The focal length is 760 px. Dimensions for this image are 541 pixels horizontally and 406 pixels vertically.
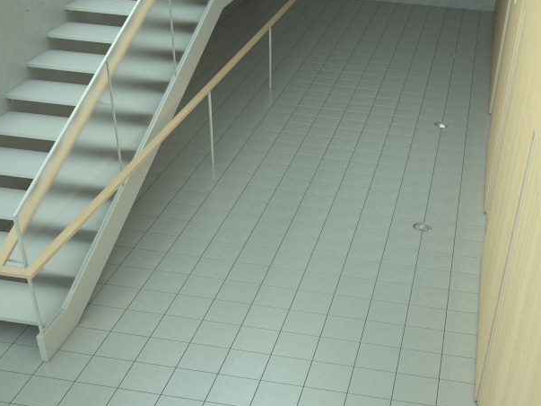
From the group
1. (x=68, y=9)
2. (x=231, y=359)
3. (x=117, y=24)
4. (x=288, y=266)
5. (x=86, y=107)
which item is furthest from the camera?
(x=117, y=24)

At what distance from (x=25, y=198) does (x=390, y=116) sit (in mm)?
6154

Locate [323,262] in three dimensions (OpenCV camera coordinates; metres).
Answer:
(0.48, 0.54, 7.02)

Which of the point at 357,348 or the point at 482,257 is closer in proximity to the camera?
the point at 357,348

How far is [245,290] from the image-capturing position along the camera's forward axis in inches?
259

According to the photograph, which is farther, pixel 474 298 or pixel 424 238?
pixel 424 238

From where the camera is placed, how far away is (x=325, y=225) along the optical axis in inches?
302

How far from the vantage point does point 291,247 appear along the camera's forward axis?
7274 mm

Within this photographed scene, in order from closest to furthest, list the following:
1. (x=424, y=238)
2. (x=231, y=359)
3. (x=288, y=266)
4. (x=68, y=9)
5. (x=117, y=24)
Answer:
(x=231, y=359)
(x=288, y=266)
(x=424, y=238)
(x=68, y=9)
(x=117, y=24)

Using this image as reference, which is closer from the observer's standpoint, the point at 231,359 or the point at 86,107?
the point at 231,359

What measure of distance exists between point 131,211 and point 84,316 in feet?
6.13

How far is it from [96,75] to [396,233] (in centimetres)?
307

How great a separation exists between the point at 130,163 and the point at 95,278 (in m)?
1.03

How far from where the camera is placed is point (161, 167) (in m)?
8.88

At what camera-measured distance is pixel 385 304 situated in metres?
6.39

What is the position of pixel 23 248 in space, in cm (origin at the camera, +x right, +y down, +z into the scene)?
(-165, 32, 532)

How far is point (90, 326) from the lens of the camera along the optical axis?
6.10 metres

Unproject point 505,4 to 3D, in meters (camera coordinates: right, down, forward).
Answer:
(3.12, -2.54, 10.72)

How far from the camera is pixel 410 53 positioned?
13.1 metres

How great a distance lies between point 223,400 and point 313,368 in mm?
746

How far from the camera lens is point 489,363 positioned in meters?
4.88

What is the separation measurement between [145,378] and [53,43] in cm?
458

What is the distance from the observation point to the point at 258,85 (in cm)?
1146
